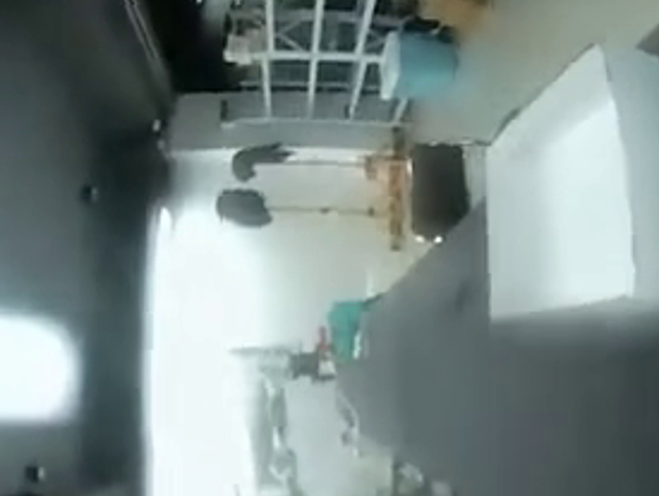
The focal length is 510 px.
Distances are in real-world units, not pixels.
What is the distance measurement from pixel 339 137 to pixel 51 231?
2.848 metres

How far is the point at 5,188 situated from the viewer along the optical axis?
305.0 centimetres

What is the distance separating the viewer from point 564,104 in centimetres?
55.5

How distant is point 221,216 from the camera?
4772mm

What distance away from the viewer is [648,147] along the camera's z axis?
444 mm

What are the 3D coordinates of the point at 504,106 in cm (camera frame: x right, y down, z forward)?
(96.9, -84.1, 270.2)

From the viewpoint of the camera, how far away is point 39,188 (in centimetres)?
347.0

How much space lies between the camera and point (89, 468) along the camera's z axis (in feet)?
13.646

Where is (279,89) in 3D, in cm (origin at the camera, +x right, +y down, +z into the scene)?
(-51.9, -163.3, 500.4)

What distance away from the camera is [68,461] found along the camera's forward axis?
12.470ft

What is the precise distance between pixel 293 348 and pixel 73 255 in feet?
10.123

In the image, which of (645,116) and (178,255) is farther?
(178,255)

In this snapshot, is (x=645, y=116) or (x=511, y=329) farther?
(x=511, y=329)

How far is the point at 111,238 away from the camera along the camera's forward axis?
186.32 inches

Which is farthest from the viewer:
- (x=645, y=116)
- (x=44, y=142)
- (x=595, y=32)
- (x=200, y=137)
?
(x=200, y=137)

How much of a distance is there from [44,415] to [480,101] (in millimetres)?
4027

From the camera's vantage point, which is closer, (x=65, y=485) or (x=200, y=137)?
(x=65, y=485)

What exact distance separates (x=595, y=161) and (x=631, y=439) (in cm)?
33.8

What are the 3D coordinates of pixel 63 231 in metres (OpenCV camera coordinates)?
(-2.238, -0.234, 3.877)

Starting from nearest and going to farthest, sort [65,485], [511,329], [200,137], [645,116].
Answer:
[645,116] < [511,329] < [65,485] < [200,137]

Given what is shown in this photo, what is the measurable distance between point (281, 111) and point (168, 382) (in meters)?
2.856

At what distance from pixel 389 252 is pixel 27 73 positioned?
11.597ft

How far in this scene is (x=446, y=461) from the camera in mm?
1230
